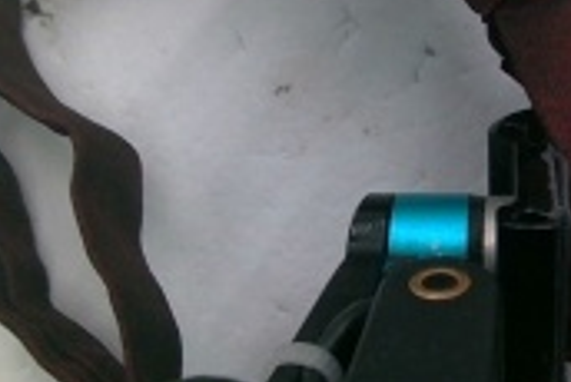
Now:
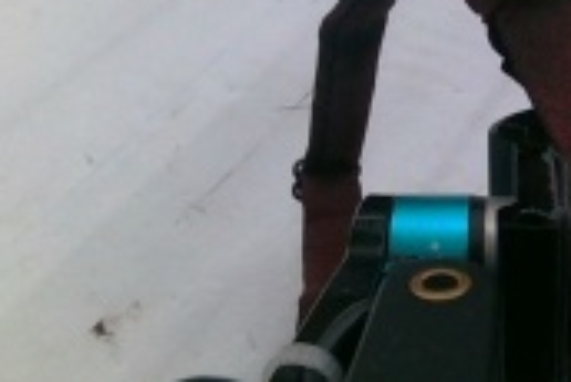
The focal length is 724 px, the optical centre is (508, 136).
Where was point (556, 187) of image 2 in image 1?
on the gripper
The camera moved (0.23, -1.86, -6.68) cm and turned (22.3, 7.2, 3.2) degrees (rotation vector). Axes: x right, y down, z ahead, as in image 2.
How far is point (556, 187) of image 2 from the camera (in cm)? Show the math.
In image 1: it moves with the camera, so can't triangulate
Depth ≈ 8.9 cm
